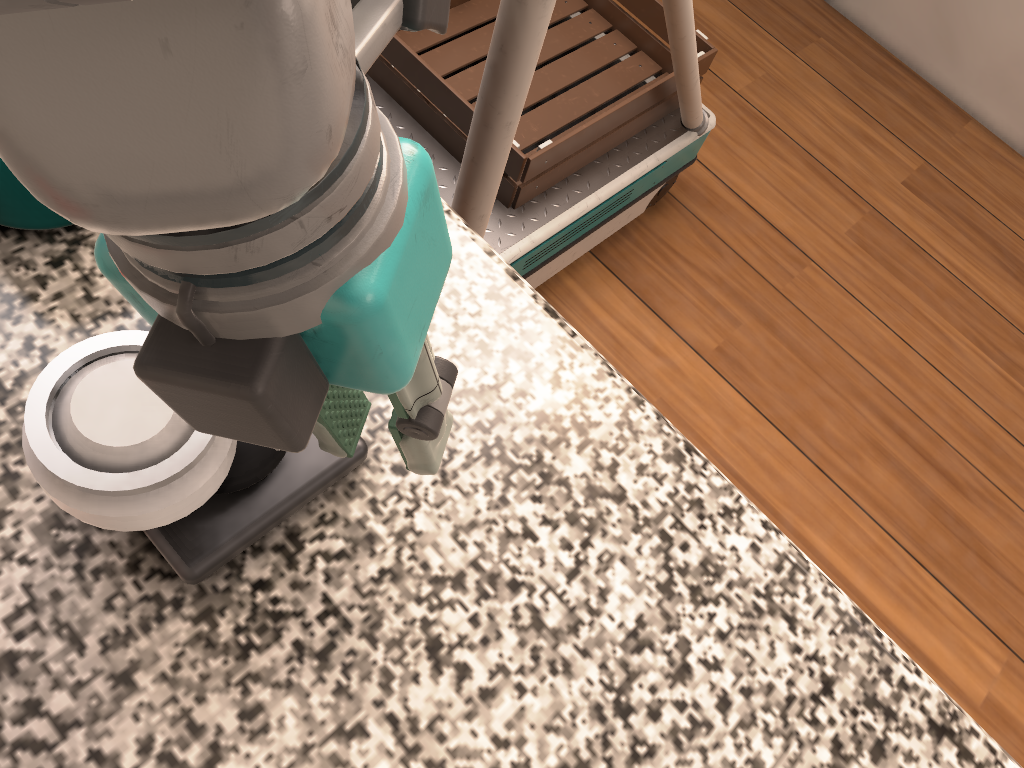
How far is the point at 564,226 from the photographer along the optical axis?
139.2 centimetres

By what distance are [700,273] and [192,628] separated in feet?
5.053

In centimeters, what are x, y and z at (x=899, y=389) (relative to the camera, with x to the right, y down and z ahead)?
(80.7, 1.1, 169.1)

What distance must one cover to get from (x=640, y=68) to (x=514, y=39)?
2.686 feet

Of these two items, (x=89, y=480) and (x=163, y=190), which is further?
(x=89, y=480)

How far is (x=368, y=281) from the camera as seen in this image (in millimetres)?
177

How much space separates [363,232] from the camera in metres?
0.175

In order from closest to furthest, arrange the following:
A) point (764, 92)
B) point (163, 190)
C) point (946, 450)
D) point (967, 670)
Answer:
point (163, 190)
point (967, 670)
point (946, 450)
point (764, 92)

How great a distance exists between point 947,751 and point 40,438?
0.382 m

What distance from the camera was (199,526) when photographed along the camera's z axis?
315 millimetres

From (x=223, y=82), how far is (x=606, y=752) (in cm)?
28.7

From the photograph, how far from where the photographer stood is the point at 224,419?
0.192 metres

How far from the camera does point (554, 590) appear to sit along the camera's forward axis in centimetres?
35.0

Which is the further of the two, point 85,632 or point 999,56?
point 999,56

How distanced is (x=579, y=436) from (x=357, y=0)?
0.221 m

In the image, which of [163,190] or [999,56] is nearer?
[163,190]

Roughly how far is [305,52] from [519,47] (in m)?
0.802

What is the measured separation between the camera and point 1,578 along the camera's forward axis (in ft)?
0.997

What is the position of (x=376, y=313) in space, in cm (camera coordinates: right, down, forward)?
(-3.0, -1.6, 18.0)

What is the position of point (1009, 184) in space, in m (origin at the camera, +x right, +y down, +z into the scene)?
(1.297, -0.520, 2.115)

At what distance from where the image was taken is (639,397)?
410mm

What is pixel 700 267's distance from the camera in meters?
1.730

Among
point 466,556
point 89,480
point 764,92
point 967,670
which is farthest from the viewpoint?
point 764,92
